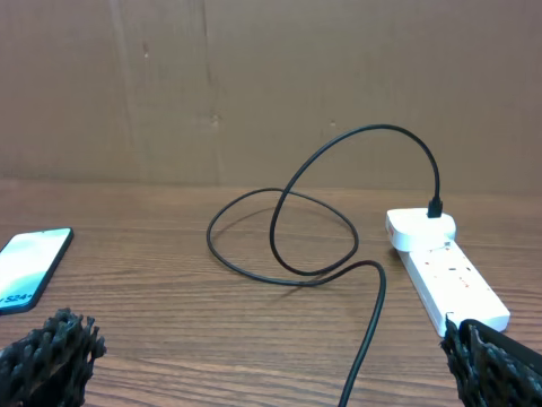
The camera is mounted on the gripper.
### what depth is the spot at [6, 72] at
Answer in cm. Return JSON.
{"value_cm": 62.2}

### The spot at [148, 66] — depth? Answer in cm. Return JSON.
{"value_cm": 57.9}

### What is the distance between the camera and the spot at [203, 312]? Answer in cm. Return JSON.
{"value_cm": 36.2}

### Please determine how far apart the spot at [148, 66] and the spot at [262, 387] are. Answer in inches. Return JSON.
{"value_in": 19.7}

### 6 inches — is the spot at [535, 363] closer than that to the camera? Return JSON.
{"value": true}

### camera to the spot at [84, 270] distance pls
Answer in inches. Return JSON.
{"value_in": 17.0}

